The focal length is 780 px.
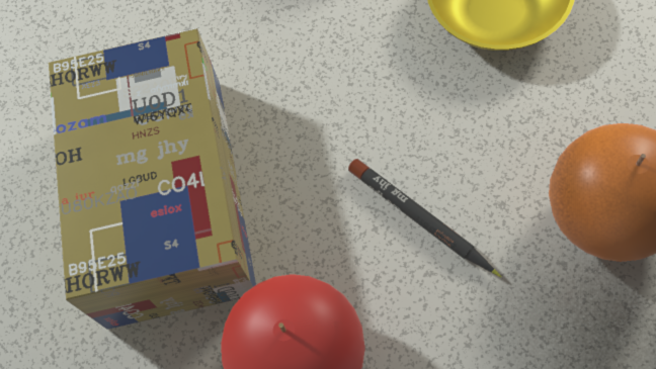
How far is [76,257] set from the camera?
1.450 feet

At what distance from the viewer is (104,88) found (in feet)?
1.603

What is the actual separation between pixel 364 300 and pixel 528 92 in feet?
0.610

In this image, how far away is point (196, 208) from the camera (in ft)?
1.470

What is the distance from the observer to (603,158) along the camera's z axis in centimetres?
43.3

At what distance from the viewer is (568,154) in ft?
1.489

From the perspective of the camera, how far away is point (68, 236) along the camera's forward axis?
1.470 ft

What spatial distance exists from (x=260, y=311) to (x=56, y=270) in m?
0.175

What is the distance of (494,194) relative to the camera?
508 millimetres

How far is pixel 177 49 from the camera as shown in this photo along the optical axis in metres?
0.496

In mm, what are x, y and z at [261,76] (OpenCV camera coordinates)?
(-48, -78, 562)

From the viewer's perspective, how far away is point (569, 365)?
458mm

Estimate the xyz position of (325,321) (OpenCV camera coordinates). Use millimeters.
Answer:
(-1, 73, 410)

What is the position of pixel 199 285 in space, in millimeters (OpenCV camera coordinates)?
(-75, 60, 456)

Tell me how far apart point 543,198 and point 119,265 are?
0.878ft
